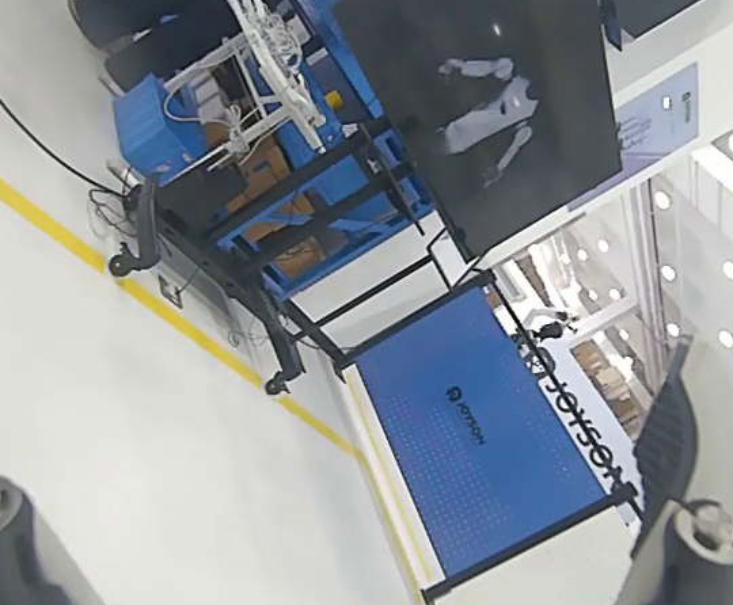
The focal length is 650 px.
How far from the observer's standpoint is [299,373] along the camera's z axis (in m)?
2.991

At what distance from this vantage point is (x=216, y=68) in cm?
314.4

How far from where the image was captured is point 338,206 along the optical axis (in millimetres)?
2833

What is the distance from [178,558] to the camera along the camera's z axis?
1.591 m

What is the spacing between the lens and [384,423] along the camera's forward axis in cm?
368.5

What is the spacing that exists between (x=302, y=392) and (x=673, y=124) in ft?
7.993

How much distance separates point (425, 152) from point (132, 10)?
1.672 metres

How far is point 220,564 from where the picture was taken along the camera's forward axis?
68.74 inches

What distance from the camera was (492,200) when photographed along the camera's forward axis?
2772 mm

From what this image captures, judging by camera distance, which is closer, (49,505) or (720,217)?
(49,505)

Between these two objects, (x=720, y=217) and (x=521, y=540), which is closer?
(x=521, y=540)

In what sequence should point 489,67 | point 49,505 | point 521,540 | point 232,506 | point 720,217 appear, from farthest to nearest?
point 720,217 → point 521,540 → point 489,67 → point 232,506 → point 49,505

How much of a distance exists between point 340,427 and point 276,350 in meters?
0.687

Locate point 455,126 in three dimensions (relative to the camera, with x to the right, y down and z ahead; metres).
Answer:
(0.333, -0.657, 2.452)

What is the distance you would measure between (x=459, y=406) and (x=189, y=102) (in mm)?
2065

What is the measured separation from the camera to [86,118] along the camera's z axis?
8.670 feet

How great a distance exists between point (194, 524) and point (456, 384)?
211.9 cm

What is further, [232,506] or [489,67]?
[489,67]

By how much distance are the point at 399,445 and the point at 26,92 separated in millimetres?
2444

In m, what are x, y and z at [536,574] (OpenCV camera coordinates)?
(0.794, 1.268, 2.984)

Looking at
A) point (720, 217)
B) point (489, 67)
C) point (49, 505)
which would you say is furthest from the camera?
point (720, 217)

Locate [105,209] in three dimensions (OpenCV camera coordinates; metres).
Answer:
(-0.942, -0.335, 2.338)

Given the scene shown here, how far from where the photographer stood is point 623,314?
6693 mm
